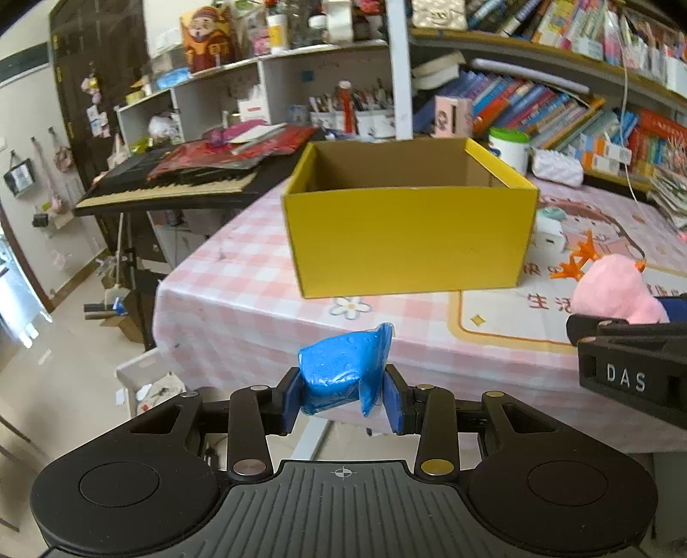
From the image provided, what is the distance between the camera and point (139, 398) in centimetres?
102.7

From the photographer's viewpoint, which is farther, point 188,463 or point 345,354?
point 345,354

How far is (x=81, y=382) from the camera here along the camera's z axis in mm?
1153

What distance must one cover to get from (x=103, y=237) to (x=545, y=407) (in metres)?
2.801

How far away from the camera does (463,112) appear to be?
0.549 m

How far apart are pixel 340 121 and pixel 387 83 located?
0.663 feet

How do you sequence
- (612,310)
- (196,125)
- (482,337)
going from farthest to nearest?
(196,125) > (482,337) > (612,310)

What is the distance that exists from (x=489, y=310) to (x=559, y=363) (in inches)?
3.59

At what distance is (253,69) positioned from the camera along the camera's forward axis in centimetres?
94.3

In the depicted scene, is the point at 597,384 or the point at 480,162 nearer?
the point at 597,384

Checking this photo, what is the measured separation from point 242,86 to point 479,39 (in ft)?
2.913

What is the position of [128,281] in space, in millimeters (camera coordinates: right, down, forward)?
(-956, -66, 1180)

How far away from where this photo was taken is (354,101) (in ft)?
2.735

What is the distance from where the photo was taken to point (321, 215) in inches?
10.73

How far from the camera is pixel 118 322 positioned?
1.187 metres

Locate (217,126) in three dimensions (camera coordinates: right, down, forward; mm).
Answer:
(-506, -671, 1064)

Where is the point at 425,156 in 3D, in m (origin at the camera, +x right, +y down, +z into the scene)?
(0.118, -0.205, 0.429)

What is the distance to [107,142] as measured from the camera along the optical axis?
4.566ft

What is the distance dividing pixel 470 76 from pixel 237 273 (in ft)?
2.368

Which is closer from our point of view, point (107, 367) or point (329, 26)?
point (329, 26)

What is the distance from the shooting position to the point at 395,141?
41.8 cm

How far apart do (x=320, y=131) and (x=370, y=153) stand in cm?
42.7

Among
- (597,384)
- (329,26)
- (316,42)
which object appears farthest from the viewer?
(316,42)
